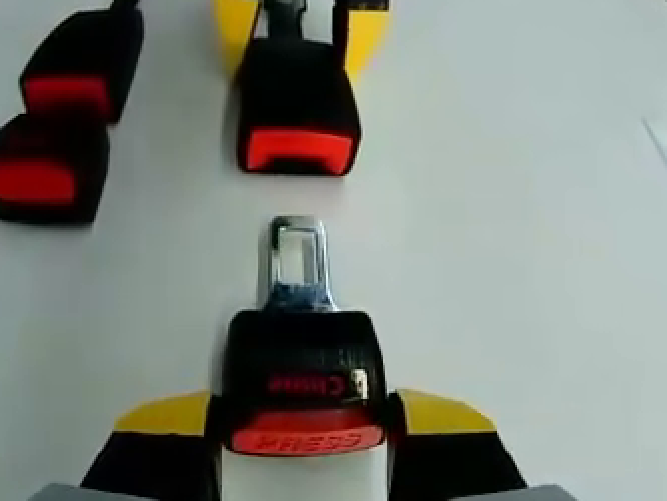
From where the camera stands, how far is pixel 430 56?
251 millimetres

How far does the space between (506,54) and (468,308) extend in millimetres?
210

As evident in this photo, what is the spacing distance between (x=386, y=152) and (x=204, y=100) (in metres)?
0.094

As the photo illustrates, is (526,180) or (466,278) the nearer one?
(466,278)

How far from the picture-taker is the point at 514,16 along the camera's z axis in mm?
313

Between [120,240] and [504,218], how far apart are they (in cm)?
17.7

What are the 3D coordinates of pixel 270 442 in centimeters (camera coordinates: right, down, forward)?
(-1.8, 5.8, 11.9)

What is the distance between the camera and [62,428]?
0.117 meters

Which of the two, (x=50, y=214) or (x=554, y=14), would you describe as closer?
(x=50, y=214)

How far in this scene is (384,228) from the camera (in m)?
0.183

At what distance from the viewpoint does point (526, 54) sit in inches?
11.25

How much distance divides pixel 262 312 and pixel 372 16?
14.6cm

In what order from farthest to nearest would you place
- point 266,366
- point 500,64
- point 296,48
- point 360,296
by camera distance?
point 500,64 > point 296,48 > point 360,296 > point 266,366

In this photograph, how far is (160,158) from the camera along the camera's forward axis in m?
0.174

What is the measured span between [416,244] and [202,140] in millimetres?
107

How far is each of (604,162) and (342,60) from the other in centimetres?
19.8

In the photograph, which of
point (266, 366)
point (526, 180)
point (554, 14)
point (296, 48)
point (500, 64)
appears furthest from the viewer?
point (554, 14)

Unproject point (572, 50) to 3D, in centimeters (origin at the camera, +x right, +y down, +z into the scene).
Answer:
(22.5, -17.6, 31.5)

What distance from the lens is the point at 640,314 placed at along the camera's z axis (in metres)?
0.199

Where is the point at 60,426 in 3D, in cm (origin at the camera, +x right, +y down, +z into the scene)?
(-9.2, 6.4, 11.7)

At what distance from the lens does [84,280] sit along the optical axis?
142 millimetres

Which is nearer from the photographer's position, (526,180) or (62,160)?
(62,160)

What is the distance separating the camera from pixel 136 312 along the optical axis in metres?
0.143
